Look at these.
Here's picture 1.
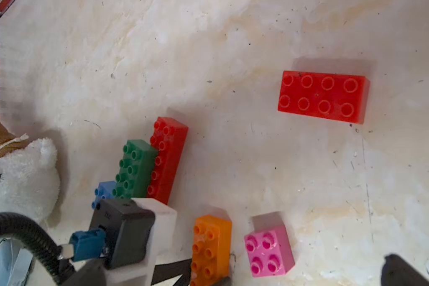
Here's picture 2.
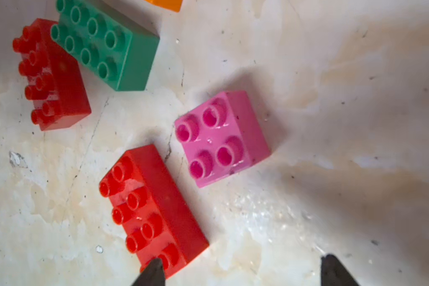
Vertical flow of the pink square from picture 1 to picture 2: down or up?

up

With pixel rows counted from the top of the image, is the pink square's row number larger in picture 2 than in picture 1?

no

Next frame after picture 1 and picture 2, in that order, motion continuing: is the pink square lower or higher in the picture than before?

higher

